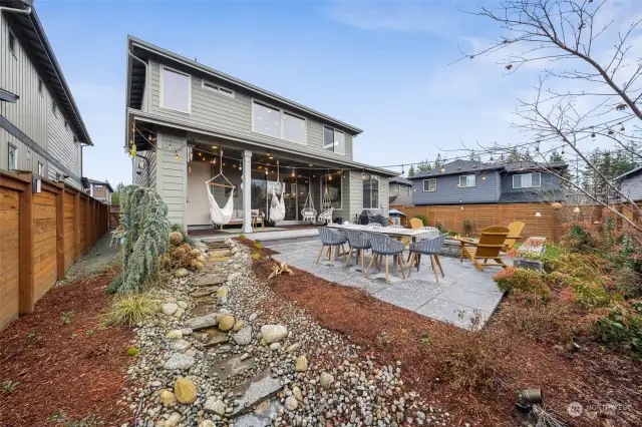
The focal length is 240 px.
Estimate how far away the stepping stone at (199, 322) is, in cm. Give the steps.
Edges: (185, 326), (216, 318)
Actual size ≈ 36.6 cm
Apparent size = √((216 − 185)² + (326 − 318)²) = 32 px
Depth = focal length × actual size ÷ apparent size = 240 × 36.6 ÷ 32 = 274.5 cm
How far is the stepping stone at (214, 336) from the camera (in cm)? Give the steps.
Edges: (203, 343), (229, 337)
Actual size ≈ 27.9 cm
Apparent size = √((229 − 203)² + (343 − 337)²) = 27 px
Depth = focal length × actual size ÷ apparent size = 240 × 27.9 ÷ 27 = 248.0 cm
